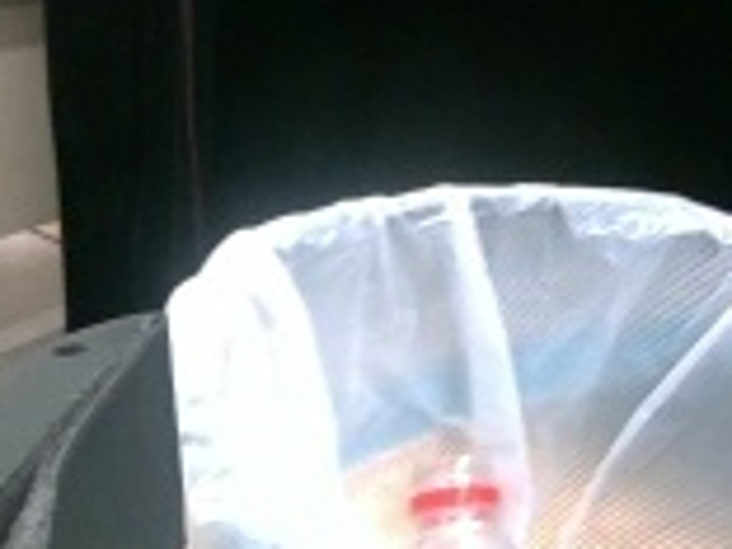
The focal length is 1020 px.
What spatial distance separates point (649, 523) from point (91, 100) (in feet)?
4.306

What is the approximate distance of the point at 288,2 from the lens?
1667mm

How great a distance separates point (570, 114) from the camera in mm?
1435

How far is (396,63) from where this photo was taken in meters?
1.578

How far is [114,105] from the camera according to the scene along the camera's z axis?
5.143 feet

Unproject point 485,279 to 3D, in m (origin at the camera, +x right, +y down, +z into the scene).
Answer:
(0.040, 0.002, 0.337)

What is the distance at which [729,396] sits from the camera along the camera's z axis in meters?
0.342

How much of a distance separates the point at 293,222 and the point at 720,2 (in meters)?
1.123

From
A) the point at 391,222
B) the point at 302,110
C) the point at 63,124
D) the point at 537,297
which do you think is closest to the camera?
the point at 391,222

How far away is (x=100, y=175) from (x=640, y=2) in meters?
0.840

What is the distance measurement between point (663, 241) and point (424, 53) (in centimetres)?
124.8

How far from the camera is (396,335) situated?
0.336m

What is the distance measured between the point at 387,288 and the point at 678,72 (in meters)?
1.113

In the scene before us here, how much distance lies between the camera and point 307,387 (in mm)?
291

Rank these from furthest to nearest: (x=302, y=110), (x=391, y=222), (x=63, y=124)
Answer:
(x=302, y=110)
(x=63, y=124)
(x=391, y=222)

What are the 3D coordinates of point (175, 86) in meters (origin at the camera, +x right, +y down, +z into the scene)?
(-0.292, -0.292, 1.627)

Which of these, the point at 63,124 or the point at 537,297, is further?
the point at 63,124

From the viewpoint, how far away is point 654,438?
36.1 cm

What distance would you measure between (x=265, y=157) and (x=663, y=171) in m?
0.707

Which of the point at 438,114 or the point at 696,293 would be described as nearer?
the point at 696,293

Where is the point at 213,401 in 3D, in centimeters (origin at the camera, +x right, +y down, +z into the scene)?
(-3.1, 2.6, 21.4)

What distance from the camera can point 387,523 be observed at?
341 mm
